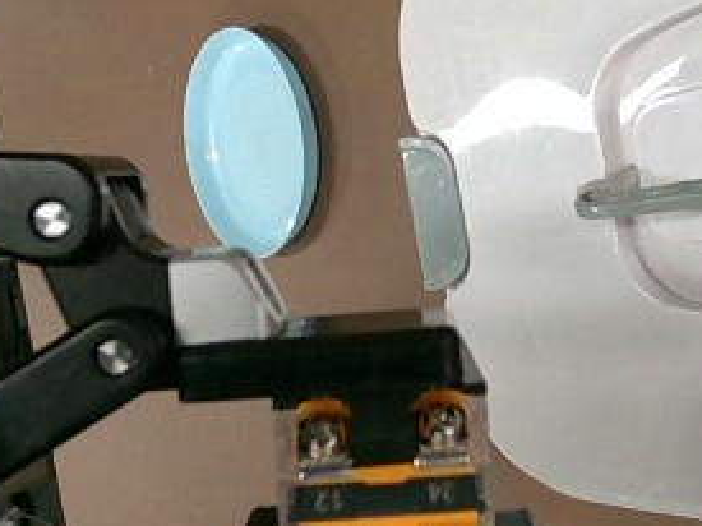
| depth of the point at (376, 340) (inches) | 5.3 |
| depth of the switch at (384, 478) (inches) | 5.1 |
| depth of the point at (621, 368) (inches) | 13.6 |
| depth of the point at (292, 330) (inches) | 5.8 |
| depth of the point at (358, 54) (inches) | 27.0 |
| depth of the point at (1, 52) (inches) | 50.7 |
